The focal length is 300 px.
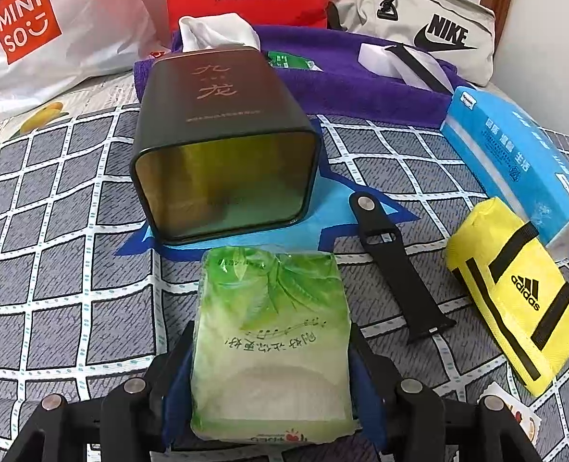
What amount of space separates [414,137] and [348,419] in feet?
0.76

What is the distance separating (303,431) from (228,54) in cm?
20.5

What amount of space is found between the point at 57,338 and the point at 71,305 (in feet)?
0.06

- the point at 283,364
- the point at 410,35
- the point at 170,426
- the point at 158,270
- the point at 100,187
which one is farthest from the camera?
the point at 410,35

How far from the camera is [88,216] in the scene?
14.5 centimetres

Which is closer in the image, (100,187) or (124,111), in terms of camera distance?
(100,187)

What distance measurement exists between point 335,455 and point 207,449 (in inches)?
1.94

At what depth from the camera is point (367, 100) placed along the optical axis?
22.6 centimetres

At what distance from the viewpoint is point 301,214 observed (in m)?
0.16

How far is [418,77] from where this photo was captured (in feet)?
0.94

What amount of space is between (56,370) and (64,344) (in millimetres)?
14

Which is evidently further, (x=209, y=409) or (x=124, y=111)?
(x=124, y=111)

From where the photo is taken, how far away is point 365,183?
186 mm

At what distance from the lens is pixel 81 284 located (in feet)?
0.40

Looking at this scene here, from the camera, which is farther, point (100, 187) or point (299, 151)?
point (100, 187)

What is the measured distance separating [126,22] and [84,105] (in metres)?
0.12

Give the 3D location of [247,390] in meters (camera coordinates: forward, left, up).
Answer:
(0.082, 0.011, -0.050)

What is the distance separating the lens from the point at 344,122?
22.9cm

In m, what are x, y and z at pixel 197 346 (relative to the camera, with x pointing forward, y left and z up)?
(0.090, 0.029, -0.039)

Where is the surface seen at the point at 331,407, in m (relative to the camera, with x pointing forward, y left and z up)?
(0.081, -0.016, -0.056)

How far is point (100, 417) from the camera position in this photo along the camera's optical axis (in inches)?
2.15

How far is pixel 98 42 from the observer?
241 mm

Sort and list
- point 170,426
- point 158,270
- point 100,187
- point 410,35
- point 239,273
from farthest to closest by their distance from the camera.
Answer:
point 410,35
point 100,187
point 158,270
point 239,273
point 170,426
